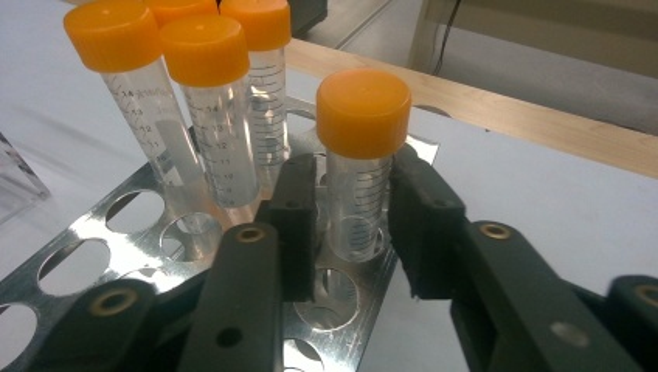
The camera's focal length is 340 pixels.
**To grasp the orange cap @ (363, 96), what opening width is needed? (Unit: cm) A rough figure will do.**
2 cm

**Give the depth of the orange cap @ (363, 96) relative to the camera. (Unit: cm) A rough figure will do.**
7 cm

